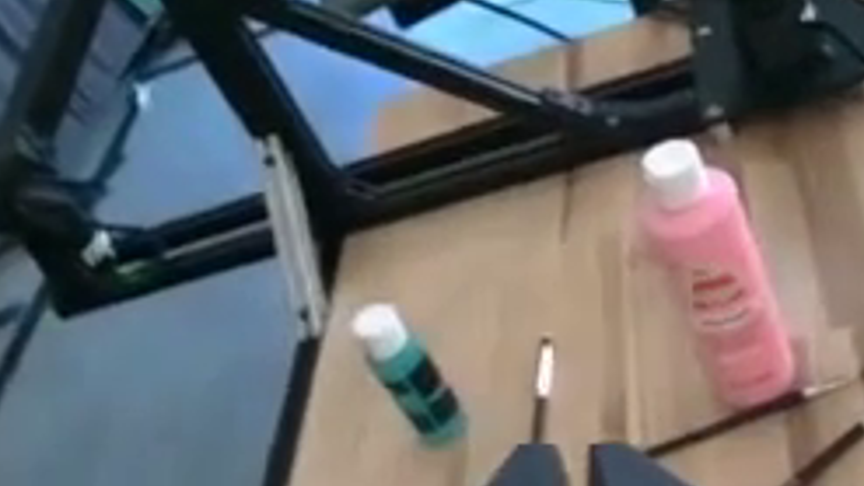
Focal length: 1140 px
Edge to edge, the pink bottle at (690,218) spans 4.4 cm.
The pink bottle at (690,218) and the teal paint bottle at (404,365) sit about 20.2 cm from each other.
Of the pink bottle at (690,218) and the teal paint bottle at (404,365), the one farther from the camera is the teal paint bottle.
